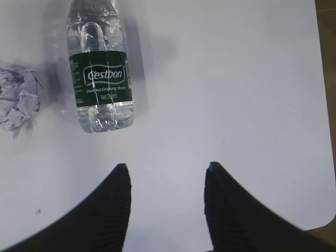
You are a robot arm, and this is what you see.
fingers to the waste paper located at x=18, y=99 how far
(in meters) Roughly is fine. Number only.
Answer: 0.21
